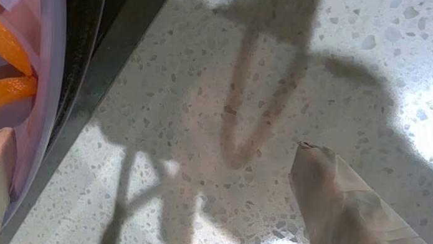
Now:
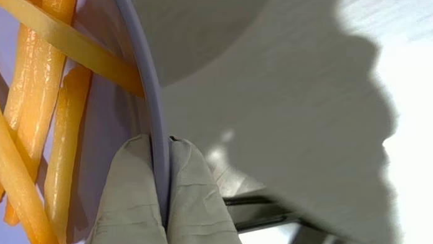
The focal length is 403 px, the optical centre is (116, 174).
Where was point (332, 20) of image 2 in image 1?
out of view
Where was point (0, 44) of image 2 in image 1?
out of view
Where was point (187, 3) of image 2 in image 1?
out of view
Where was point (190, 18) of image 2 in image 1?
out of view
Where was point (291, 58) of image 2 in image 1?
out of view
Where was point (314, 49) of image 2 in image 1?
out of view
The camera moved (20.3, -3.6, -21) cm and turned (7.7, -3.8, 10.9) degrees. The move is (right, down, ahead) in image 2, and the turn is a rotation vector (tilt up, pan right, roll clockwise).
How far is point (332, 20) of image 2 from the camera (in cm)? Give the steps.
Match in image 1: out of view, so can't triangulate
Depth ≈ 21.1 cm
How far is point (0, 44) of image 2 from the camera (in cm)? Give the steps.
Match in image 1: out of view, so can't triangulate
Depth ≈ 16.8 cm
